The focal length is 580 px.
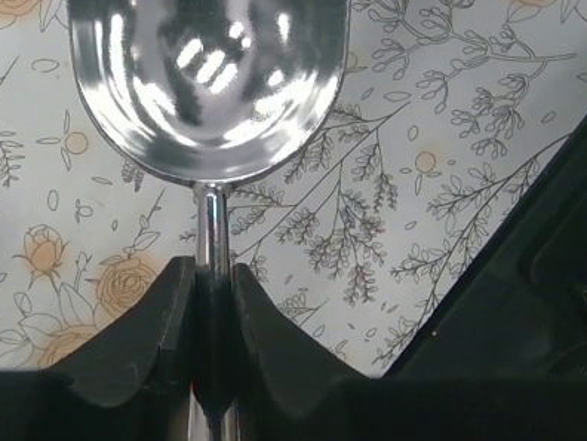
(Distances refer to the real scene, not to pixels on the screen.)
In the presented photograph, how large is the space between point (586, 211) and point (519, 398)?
0.264 metres

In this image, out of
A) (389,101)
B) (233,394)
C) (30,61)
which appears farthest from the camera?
(389,101)

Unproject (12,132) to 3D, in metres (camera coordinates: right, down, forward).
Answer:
(-0.114, -0.036, 0.223)

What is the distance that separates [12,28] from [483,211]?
0.702 feet

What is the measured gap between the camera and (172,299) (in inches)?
4.46

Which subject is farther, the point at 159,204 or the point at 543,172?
the point at 543,172

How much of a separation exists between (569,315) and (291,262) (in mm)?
130

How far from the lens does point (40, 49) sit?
221mm

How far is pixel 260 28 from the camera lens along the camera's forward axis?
0.119 metres

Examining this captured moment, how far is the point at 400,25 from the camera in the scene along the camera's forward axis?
0.250 metres

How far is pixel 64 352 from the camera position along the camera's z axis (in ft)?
0.783

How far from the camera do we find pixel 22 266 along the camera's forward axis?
0.231m

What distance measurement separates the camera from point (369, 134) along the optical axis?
0.831 feet

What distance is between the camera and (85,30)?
11.5 cm

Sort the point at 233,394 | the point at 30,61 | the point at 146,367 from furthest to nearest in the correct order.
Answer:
the point at 30,61, the point at 233,394, the point at 146,367

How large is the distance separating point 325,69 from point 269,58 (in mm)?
13

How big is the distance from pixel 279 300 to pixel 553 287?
123 millimetres

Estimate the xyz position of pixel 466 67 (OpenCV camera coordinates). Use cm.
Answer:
(7.3, -6.5, 25.8)

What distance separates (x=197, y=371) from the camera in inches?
4.76

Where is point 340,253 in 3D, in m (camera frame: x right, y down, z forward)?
(0.020, 0.014, 0.258)

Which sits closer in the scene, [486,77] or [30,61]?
[30,61]

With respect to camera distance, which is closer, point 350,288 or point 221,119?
point 221,119

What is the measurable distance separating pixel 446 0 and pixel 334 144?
0.077 metres
